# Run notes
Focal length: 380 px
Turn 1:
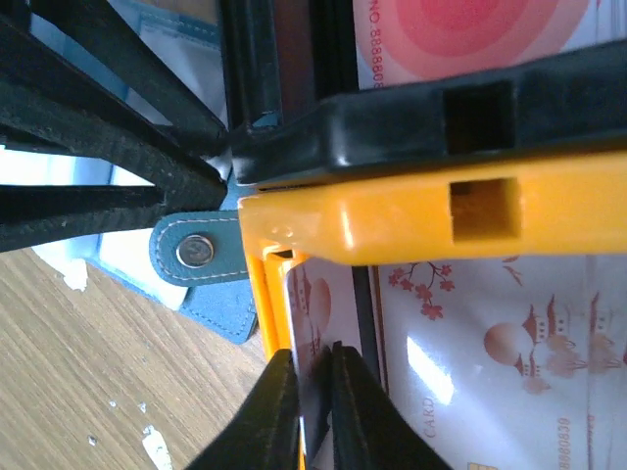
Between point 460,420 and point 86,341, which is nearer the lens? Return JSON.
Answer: {"estimate": "point 460,420"}
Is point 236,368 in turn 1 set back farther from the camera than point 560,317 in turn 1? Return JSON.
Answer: {"estimate": true}
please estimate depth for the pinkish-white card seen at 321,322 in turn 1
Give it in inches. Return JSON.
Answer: {"estimate_in": 3.4}
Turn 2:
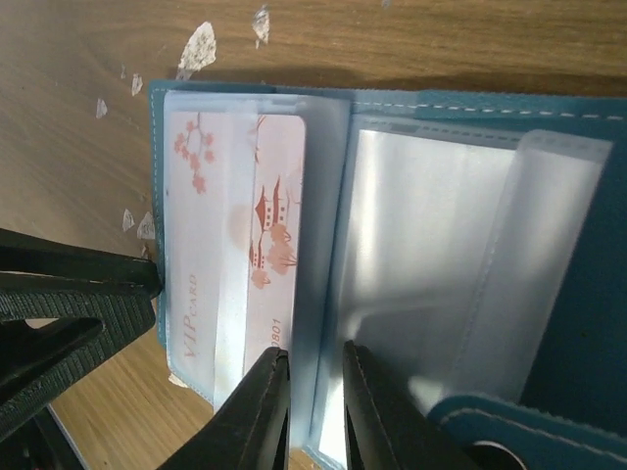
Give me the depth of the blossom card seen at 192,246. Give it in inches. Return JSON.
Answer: {"estimate_in": 4.5}
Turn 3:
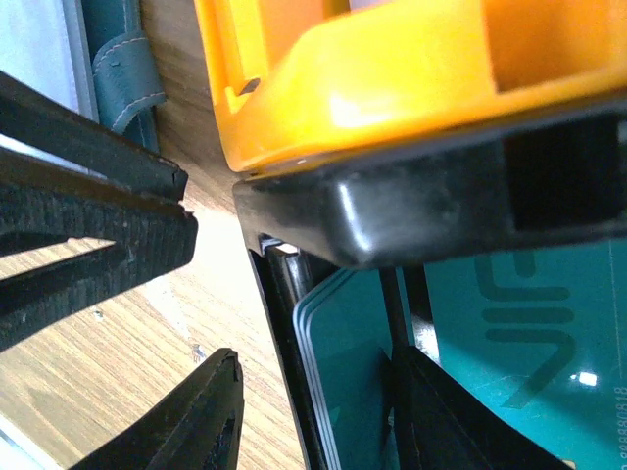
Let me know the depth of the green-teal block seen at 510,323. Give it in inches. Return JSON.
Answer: {"estimate_in": 4.2}
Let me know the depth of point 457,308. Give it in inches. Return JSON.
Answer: {"estimate_in": 4.3}
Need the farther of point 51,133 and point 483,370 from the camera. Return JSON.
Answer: {"estimate": "point 483,370"}
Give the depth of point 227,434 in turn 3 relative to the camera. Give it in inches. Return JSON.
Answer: {"estimate_in": 3.5}
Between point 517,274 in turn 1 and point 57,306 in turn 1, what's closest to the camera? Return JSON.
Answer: {"estimate": "point 517,274 in turn 1"}
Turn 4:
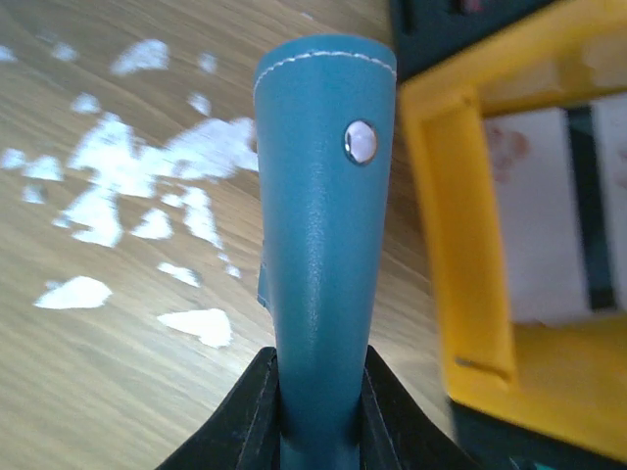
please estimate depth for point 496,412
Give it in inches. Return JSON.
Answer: {"estimate_in": 5.1}
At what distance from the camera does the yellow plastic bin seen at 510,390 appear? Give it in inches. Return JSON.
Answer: {"estimate_in": 4.9}
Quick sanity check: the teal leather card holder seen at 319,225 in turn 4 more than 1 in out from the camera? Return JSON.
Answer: {"estimate": true}
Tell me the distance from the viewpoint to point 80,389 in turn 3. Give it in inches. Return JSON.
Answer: {"estimate_in": 7.2}
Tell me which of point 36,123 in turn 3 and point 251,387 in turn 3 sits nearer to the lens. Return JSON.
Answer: {"estimate": "point 36,123 in turn 3"}
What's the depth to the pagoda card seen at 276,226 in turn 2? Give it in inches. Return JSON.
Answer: {"estimate_in": 3.6}
